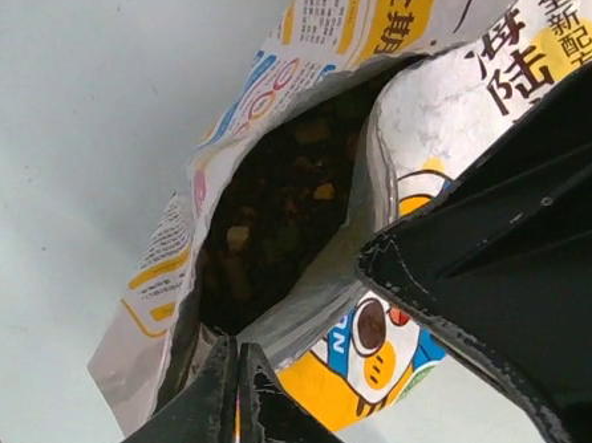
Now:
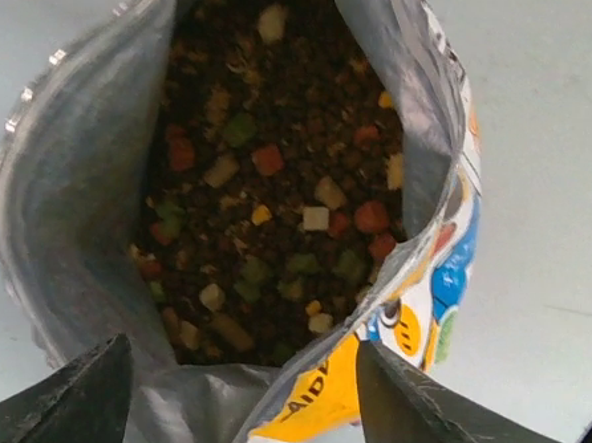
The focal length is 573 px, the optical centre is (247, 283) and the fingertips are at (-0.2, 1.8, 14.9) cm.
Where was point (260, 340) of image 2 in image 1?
[258, 296]
